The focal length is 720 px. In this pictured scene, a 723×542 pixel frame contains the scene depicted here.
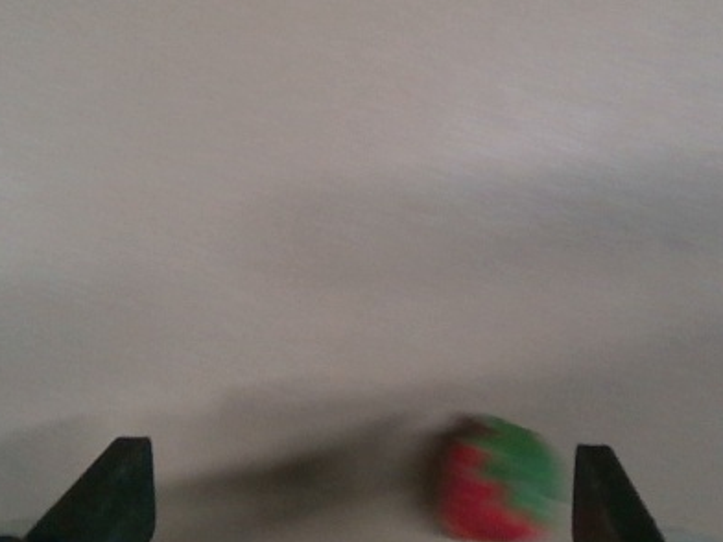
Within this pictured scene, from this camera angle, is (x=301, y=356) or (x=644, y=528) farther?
(x=301, y=356)

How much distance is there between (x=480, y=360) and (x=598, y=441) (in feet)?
0.151

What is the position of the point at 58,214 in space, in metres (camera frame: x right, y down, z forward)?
(-0.078, -0.015, 0.189)

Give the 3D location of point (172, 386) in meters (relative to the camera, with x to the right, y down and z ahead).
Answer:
(-0.050, 0.030, 0.196)

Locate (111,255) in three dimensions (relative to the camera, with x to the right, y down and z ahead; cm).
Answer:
(-6.5, -0.4, 19.2)

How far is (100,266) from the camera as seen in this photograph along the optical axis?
0.192 meters

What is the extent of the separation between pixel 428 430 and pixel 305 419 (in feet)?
0.117

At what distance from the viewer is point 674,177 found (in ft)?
0.712

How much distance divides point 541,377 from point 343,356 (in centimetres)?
6.0

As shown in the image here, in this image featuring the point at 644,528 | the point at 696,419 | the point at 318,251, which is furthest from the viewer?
the point at 696,419

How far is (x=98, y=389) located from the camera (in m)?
0.193

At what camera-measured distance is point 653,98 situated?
0.215m

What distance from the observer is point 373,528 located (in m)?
0.208

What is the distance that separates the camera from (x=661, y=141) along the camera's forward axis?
216mm

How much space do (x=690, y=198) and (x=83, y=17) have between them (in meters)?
0.185

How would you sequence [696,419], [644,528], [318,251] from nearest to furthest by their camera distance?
1. [644,528]
2. [318,251]
3. [696,419]

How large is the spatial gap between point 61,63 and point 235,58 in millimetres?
44

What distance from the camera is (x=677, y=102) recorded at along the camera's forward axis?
0.708 feet

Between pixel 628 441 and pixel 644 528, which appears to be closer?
pixel 644 528

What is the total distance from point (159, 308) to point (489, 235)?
0.094 meters

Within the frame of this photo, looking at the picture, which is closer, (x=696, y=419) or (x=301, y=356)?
(x=301, y=356)

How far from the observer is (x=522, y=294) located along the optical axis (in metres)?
0.211

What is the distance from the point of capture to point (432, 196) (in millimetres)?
205
